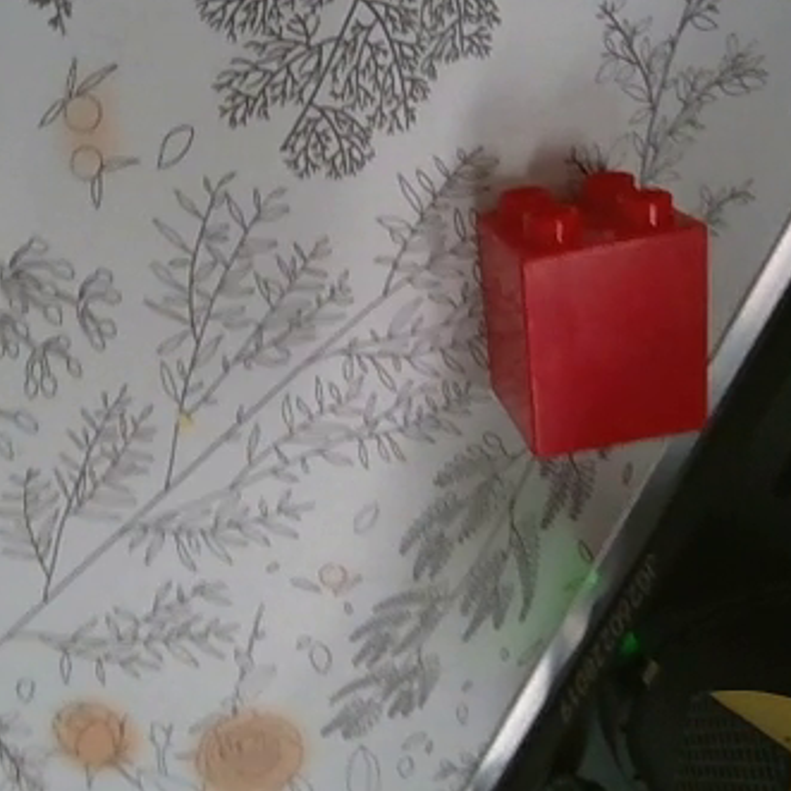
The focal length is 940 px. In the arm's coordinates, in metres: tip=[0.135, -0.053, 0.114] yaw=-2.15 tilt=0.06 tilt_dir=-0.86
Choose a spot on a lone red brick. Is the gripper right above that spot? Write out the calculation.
Lone red brick: at (593, 314)
Where the gripper would land: (278, 365)
Error right in the picture ≈ 0.053 m
Error up in the picture ≈ 0.020 m
Picture right, in the arm's axes = (cos(yaw), sin(yaw)) = (cos(-2.15), sin(-2.15)) = (-0.547, -0.837)
Picture up, in the arm's axes = (-sin(yaw), cos(yaw)) = (0.837, -0.547)
Move = error right · picture right + error up · picture up = 0.053 · (-0.547, -0.837) + 0.020 · (0.837, -0.547) = (-0.012, -0.055) m
Goal = tip + move = (0.135, -0.053) + (-0.012, -0.055) = (0.123, -0.108) m
Length of the move = √((-0.012)² + (-0.055)²) = 0.056 m
Lined up (within 0.02 m)? 0.056 ≥ 0.02, so no
